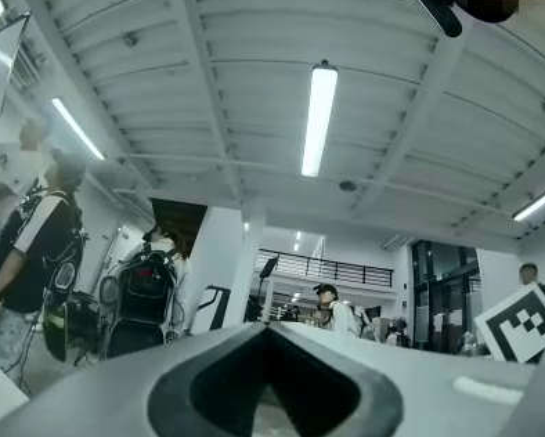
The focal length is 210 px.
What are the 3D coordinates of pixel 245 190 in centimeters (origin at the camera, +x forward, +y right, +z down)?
(329.3, -43.0, -45.5)

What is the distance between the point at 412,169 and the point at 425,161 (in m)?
0.184

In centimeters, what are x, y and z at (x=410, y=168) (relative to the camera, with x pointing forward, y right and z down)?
(217.4, 161.6, -59.0)

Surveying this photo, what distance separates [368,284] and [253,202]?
196.24 inches

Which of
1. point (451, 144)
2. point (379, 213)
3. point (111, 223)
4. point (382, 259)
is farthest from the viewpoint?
point (382, 259)

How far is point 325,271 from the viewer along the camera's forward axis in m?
6.347

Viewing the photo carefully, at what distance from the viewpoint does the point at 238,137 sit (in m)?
2.315

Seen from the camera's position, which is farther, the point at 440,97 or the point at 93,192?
the point at 93,192

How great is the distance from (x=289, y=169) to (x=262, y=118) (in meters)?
0.694

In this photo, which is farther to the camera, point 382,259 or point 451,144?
point 382,259

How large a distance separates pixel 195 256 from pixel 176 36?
108.00 inches

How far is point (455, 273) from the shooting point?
4817mm

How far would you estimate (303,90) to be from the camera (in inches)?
65.59

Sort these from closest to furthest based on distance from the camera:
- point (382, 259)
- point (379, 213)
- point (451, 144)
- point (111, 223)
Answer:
point (451, 144) → point (379, 213) → point (111, 223) → point (382, 259)

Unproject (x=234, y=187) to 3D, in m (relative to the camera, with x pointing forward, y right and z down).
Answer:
(2.898, -0.537, -0.442)

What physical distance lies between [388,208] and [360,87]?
78.51 inches

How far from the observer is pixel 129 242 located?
3949 millimetres

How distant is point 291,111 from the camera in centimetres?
188.2

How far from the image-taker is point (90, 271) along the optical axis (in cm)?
325.5

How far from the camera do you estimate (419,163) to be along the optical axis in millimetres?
2078

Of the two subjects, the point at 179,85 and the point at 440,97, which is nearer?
the point at 440,97

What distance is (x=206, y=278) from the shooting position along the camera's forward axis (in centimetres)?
323.7

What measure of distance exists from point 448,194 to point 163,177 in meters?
4.420
